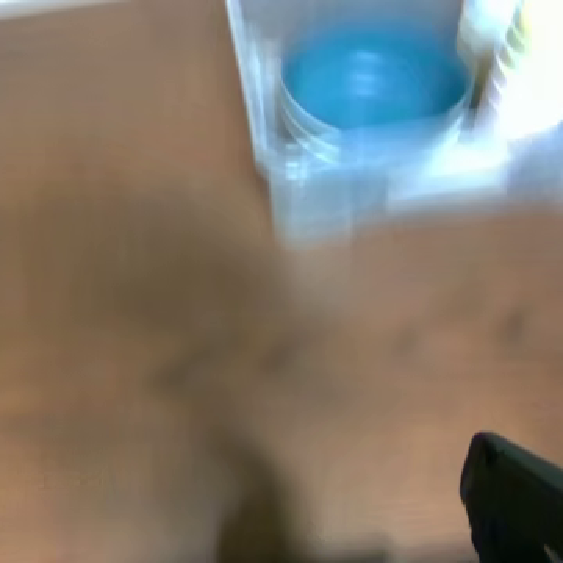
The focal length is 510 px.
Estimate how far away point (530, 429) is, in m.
0.40
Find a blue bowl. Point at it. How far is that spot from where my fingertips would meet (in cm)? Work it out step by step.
Where the fingertips would meet: at (206, 462), depth ~ 9.5 cm
Blue bowl: at (371, 75), depth ~ 50.8 cm
Forward = object depth - fingertip depth = 50.8 - 9.5 = 41.3 cm
Right of the fingertips ~ 16.2 cm
Down from the fingertips ~ -24.2 cm
Straight-line distance = sqrt(forward**2 + right**2 + down**2) = sqrt(41.3**2 + 16.2**2 + (-24.2)**2) = 50.5 cm
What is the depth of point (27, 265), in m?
0.52
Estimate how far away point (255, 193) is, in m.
0.53
